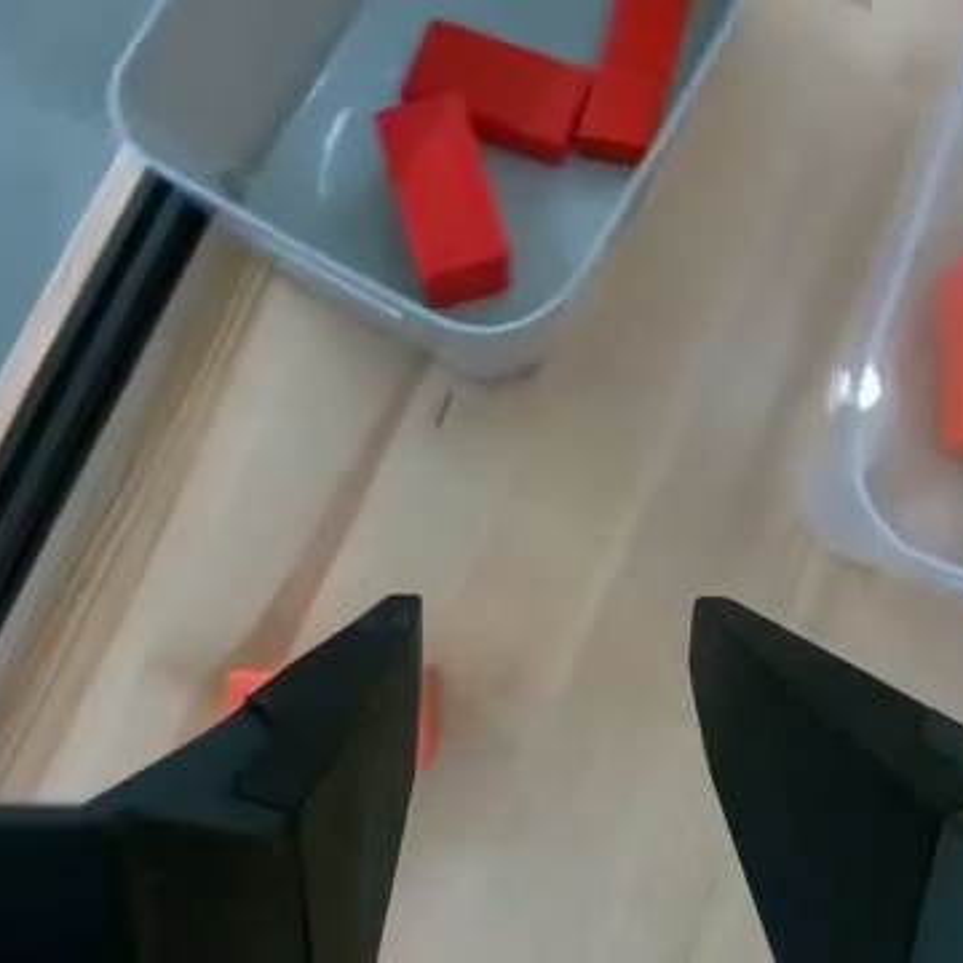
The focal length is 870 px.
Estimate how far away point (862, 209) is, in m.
0.298
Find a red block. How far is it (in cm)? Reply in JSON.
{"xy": [442, 188], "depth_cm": 27.7}
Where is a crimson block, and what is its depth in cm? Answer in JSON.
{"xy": [621, 102], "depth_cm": 28.9}
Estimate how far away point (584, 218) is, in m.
0.300
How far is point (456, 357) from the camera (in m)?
0.282
